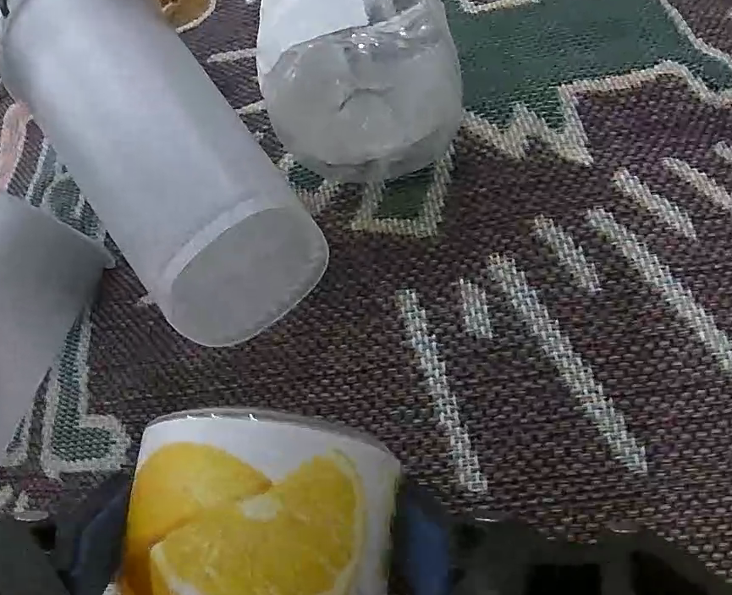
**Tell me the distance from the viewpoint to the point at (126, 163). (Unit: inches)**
Roughly 7.2 inches from the viewpoint.

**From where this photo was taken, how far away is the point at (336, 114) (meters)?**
0.188 meters, roughly.

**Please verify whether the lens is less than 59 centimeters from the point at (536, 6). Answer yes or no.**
yes

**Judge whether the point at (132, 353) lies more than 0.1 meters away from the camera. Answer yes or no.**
yes

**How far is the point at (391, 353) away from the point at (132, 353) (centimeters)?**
That's roughly 9.9 centimeters.

